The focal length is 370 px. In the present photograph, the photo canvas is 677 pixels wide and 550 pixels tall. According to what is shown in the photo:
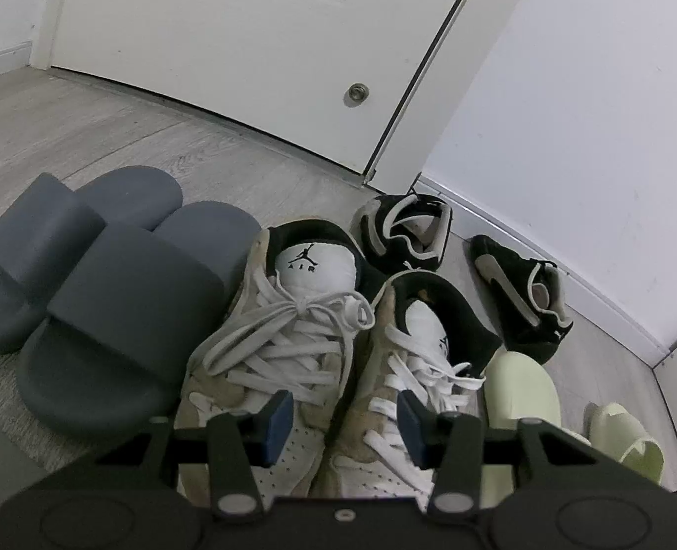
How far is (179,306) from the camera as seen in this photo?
22.7 centimetres

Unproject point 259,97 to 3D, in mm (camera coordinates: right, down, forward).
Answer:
(-134, -304, 575)

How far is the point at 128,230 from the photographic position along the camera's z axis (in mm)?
228

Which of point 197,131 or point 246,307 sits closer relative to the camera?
point 246,307

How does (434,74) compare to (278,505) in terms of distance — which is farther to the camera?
(434,74)

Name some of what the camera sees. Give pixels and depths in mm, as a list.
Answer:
- baseboard (588,280): 607 mm
- white door (241,38): 521 mm

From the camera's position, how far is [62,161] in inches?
14.55

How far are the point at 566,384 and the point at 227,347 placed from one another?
0.455 m

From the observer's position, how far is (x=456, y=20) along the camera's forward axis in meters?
0.439

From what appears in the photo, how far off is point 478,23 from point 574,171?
285mm

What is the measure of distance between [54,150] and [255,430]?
514 millimetres

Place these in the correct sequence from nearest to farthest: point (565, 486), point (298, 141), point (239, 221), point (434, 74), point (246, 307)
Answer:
point (565, 486), point (246, 307), point (239, 221), point (434, 74), point (298, 141)

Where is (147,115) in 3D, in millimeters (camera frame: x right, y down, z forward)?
(-330, -283, 547)

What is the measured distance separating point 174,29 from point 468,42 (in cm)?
50.1

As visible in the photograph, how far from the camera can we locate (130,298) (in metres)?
0.208

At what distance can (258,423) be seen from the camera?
0.099 m

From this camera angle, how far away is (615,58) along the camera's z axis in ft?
1.293

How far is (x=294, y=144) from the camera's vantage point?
61.3 centimetres
